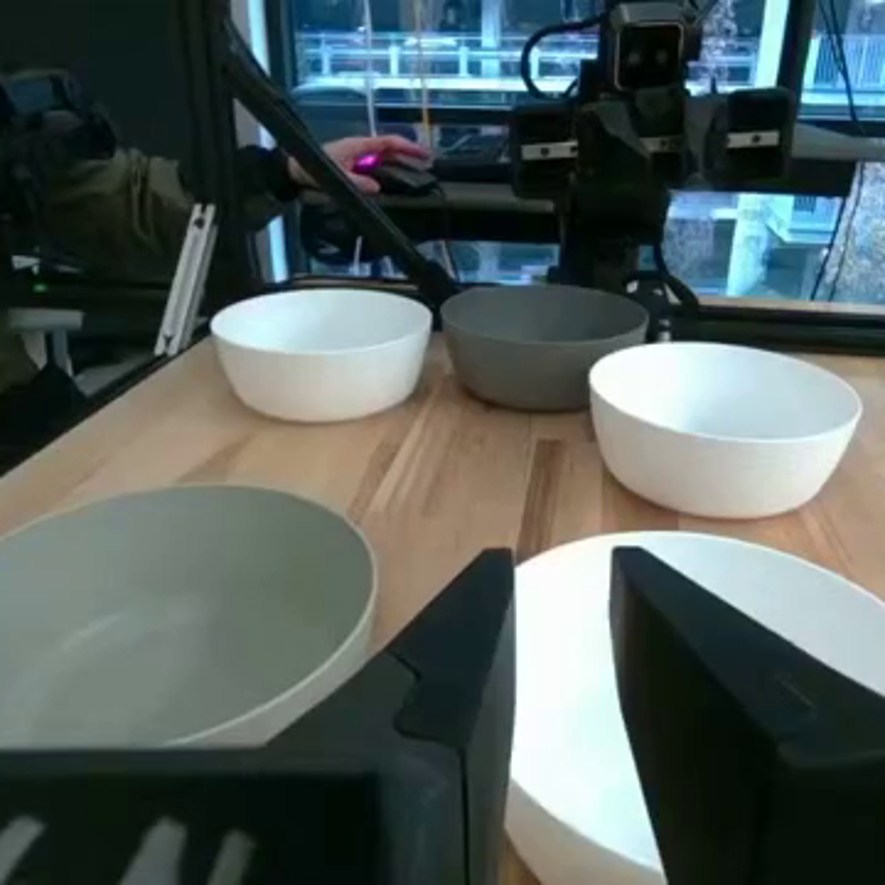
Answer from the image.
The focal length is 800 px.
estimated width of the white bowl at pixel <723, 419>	13.7 cm
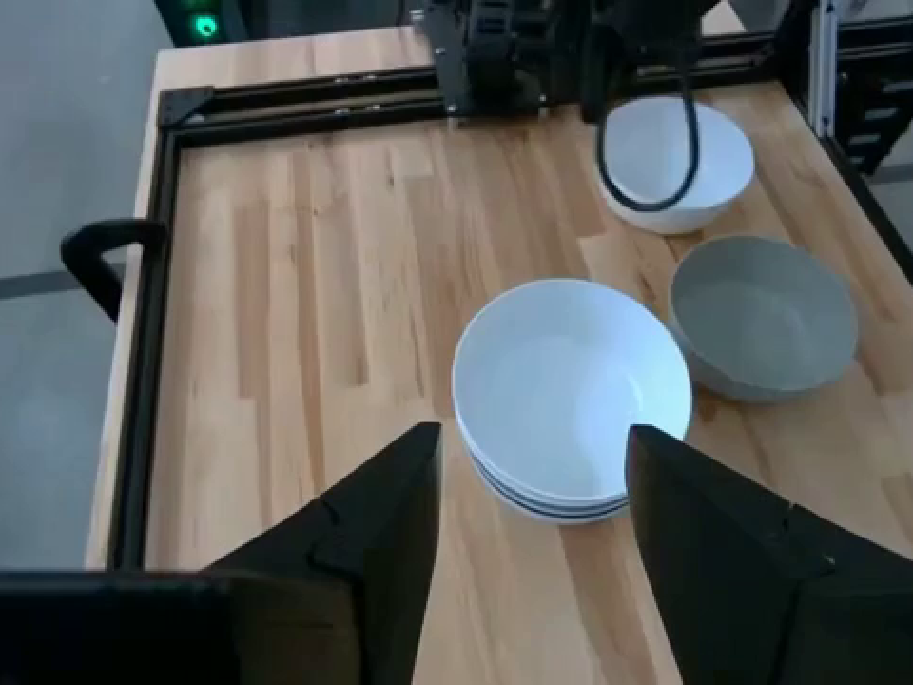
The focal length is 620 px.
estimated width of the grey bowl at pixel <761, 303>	15.2 cm
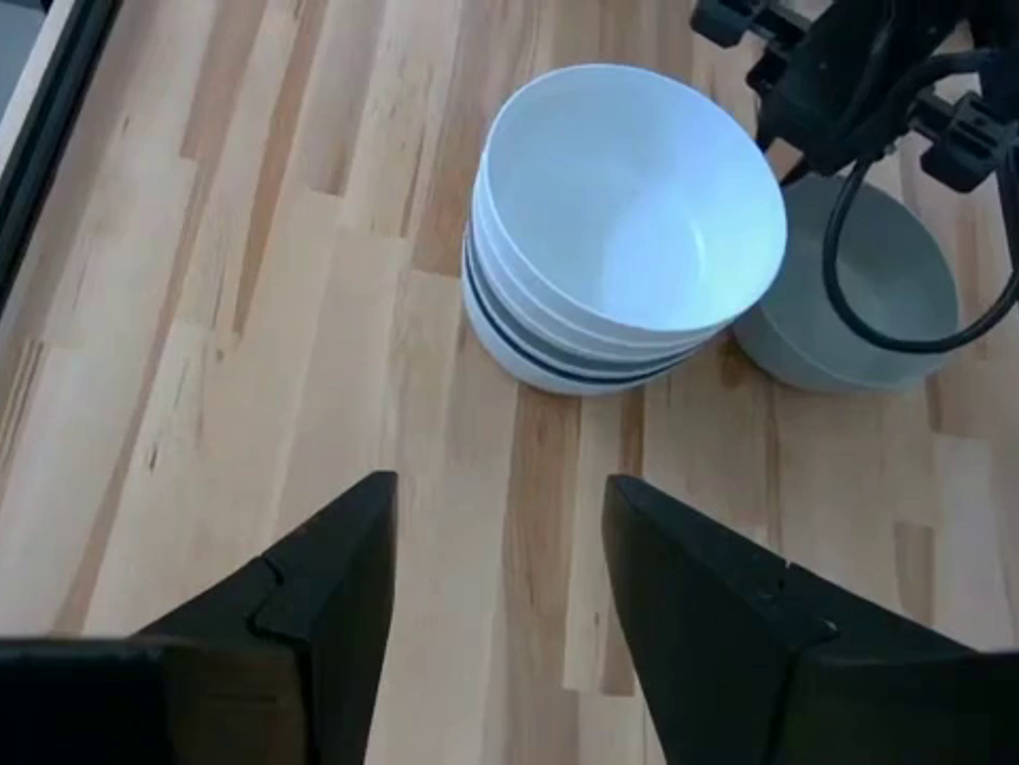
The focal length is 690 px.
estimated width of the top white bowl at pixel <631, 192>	15.4 cm
